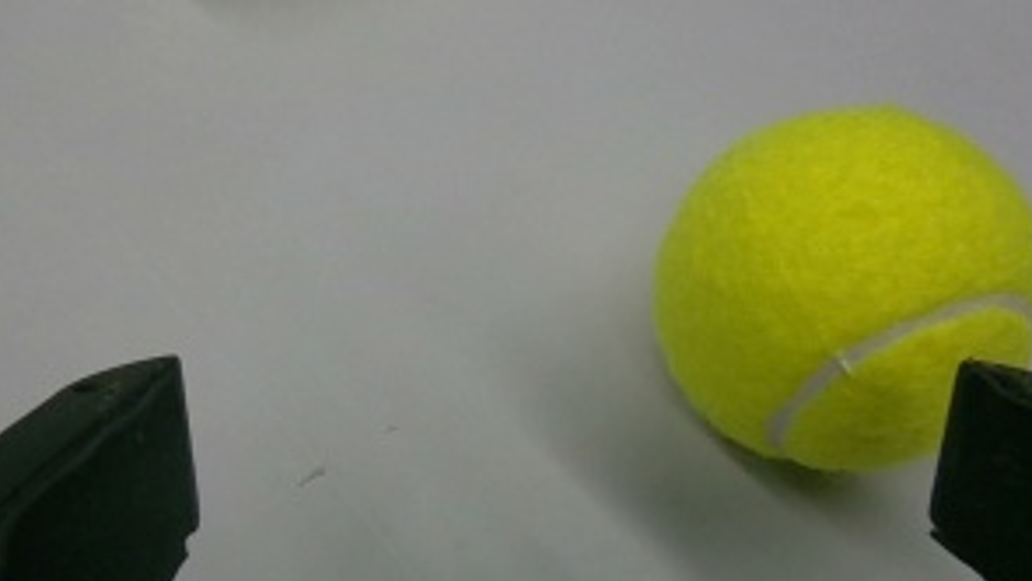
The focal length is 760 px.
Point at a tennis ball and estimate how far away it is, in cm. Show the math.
Location: (855, 257)
Opposite edges: (700, 414), (989, 155)
Apparent span = √((989 − 700)² + (414 − 155)²) = 388 px
Real span ≈ 6.3 cm
Distance from the camera = focal length × real span / apparent span = 760 × 6.3 / 388 = 12.3 cm
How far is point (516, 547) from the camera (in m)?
0.150
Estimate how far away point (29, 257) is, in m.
0.189
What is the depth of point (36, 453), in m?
0.066
